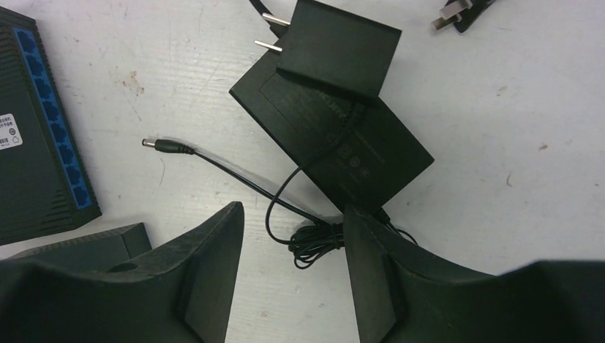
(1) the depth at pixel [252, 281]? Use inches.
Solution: 9.1 inches
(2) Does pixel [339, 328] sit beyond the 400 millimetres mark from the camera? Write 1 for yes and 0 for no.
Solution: 0
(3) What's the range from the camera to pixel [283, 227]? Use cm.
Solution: 22.1 centimetres
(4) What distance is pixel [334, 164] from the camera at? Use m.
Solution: 0.174 metres
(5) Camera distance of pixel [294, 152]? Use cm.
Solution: 17.4 centimetres
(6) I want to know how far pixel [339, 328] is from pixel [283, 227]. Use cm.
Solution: 8.7 centimetres
